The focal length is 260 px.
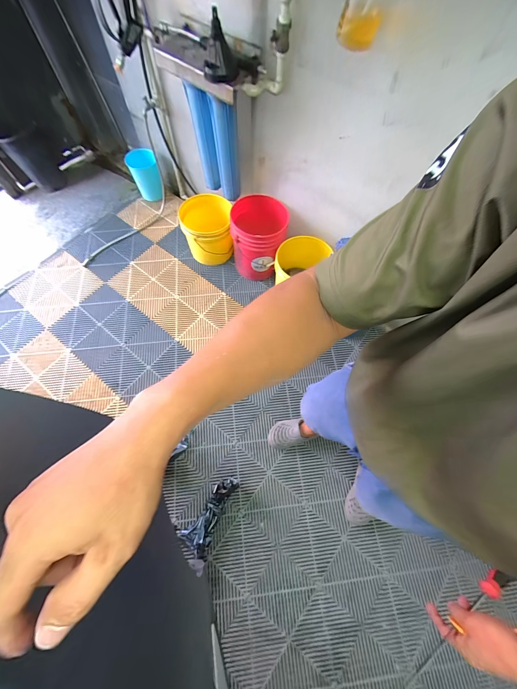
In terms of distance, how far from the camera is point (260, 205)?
1.381 metres

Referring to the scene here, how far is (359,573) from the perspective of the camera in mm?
1075

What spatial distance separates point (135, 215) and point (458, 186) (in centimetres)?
208.7

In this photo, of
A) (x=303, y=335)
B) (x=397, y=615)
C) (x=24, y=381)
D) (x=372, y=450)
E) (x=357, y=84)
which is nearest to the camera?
(x=303, y=335)

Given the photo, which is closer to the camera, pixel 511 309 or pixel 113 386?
pixel 511 309

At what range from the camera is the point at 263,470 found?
1213mm

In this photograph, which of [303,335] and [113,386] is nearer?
[303,335]

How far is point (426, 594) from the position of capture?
3.431 ft

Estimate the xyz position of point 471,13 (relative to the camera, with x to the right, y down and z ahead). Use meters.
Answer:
(0.477, -0.740, 0.587)

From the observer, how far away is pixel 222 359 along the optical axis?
8.95 inches

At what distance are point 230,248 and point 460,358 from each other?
151.2 centimetres

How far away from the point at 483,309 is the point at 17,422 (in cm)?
41.6

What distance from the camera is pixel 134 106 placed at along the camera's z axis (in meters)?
1.641

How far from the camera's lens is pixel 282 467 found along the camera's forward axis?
122.1 centimetres

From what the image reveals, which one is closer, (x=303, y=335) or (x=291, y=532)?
(x=303, y=335)

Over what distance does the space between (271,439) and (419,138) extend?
127.4 cm

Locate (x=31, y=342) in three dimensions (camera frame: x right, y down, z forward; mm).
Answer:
(-1258, -12, 1456)

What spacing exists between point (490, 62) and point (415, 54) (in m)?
0.193

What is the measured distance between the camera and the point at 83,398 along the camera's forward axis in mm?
1337

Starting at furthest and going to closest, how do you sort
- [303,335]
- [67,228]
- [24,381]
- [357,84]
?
1. [67,228]
2. [24,381]
3. [357,84]
4. [303,335]

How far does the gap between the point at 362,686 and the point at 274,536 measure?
550 millimetres

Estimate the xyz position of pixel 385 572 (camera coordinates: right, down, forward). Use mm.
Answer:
(520, 936, 1076)

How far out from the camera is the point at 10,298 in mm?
1585
